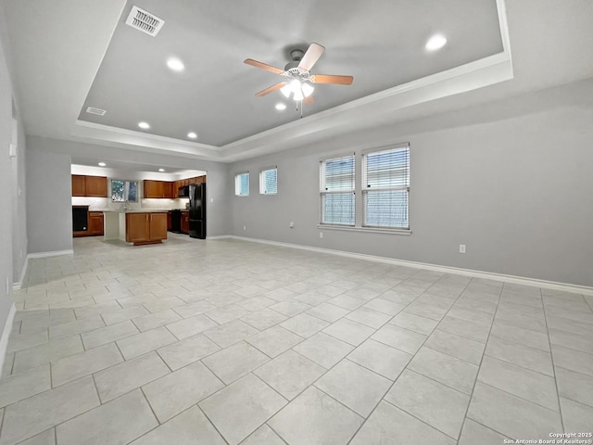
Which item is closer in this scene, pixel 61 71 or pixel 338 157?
pixel 61 71

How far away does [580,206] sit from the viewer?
9.77 feet

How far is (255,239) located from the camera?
24.5 ft

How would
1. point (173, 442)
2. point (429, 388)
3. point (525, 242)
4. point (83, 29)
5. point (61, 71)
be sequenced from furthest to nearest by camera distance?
point (525, 242), point (61, 71), point (83, 29), point (429, 388), point (173, 442)

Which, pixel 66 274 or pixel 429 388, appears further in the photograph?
pixel 66 274

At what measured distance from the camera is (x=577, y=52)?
7.96 ft

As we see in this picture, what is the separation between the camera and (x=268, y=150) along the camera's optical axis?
6469 millimetres

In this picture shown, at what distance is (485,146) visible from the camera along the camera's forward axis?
11.6 ft

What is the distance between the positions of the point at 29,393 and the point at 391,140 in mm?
5007

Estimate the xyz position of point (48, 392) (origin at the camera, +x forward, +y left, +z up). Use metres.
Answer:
(1.36, 1.34, -0.92)

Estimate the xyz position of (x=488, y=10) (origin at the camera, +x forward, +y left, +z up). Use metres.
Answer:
(2.24, -1.72, 1.89)

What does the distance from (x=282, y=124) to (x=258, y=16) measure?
10.7 feet

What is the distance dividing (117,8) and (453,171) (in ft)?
14.2

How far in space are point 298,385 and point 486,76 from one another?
154 inches

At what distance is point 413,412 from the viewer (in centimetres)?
124

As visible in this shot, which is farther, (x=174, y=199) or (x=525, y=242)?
(x=174, y=199)

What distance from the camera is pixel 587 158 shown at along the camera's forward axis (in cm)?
293

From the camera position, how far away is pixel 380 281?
3.46 metres

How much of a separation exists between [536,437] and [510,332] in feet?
3.80

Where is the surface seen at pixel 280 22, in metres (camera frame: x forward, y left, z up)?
(2.39, 0.15, 1.90)

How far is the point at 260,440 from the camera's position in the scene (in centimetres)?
108

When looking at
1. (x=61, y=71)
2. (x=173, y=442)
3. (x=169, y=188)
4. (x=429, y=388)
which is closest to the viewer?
(x=173, y=442)

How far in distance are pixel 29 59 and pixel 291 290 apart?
3.70m
